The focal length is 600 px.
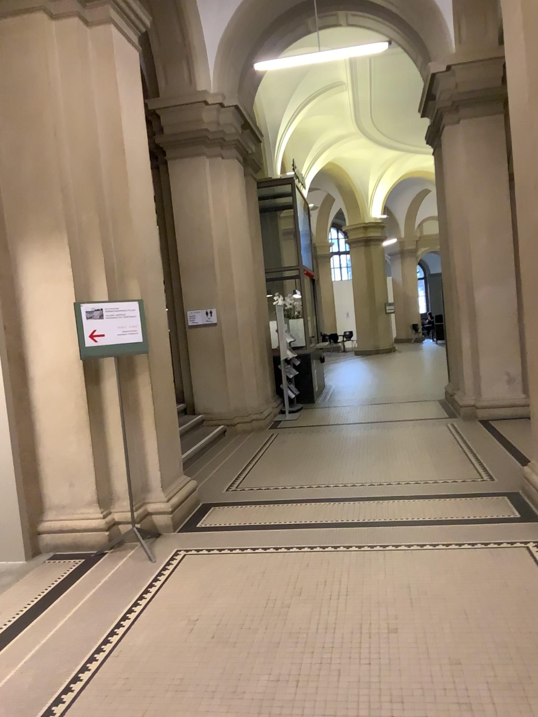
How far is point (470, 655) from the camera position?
8.59ft

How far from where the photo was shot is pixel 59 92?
4.36m

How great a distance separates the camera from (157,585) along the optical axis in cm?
361

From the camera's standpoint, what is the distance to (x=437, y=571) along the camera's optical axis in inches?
136

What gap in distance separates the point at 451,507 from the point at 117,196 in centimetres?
350

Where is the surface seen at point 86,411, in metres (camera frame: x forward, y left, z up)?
(4.46, 1.37, -0.41)

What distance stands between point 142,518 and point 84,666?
5.92ft

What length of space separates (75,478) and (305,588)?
203cm

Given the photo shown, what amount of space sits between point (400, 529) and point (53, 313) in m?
2.94

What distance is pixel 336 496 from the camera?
491 centimetres

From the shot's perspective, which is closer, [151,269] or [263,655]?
[263,655]

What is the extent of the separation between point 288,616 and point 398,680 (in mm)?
747

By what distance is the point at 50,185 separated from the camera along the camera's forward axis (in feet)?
14.3

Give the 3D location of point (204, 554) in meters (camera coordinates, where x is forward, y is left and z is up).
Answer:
(4.01, 0.44, -1.33)

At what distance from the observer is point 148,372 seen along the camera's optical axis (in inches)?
184

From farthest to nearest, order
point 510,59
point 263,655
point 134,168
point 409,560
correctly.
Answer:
point 134,168
point 510,59
point 409,560
point 263,655

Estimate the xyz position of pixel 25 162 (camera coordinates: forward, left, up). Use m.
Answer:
(4.38, 1.80, 1.43)

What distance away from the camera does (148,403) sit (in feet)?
15.2

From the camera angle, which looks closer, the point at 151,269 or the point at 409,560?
the point at 409,560

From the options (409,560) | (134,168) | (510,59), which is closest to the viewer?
(409,560)

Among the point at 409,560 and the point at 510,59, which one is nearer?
the point at 409,560

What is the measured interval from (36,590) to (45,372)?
152 centimetres

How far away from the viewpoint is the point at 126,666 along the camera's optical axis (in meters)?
2.79
